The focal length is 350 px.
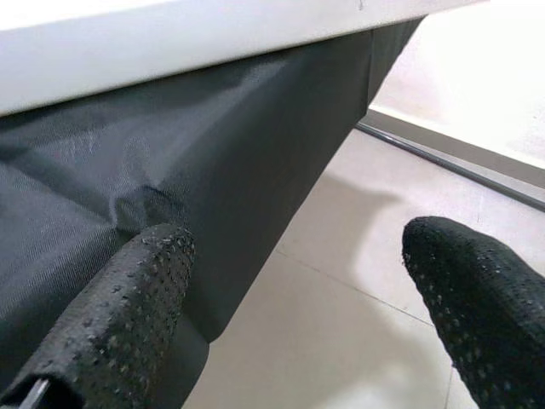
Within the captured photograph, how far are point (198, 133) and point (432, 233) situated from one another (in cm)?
11.1

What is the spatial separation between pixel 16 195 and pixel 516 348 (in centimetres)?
16.4

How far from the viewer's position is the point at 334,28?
19.9cm

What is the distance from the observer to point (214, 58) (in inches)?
7.13

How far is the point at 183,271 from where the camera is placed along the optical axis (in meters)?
0.09

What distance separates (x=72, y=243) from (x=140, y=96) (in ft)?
0.28

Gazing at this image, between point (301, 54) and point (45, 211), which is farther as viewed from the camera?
point (301, 54)

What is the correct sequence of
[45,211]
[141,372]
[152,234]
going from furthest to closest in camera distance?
1. [45,211]
2. [152,234]
3. [141,372]

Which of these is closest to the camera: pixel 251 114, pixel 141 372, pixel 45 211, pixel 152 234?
pixel 141 372

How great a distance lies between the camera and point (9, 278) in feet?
0.37

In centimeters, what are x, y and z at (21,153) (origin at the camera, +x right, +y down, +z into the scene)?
(-10.9, -1.9, 14.7)

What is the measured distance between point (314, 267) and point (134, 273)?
840 mm

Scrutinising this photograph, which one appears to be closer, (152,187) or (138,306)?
(138,306)

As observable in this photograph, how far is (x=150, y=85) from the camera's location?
0.18 metres

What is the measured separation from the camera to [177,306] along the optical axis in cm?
8.5

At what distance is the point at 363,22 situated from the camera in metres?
0.20

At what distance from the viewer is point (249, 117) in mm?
173

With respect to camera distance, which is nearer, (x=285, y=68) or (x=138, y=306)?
(x=138, y=306)

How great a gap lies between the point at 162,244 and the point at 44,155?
103 mm

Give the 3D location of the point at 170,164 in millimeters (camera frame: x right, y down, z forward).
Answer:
(-44, -14, 146)

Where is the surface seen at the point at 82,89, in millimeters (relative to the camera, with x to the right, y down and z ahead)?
(-85, -48, 151)

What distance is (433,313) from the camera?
0.08 metres

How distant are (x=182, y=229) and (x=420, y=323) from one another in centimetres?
84.8
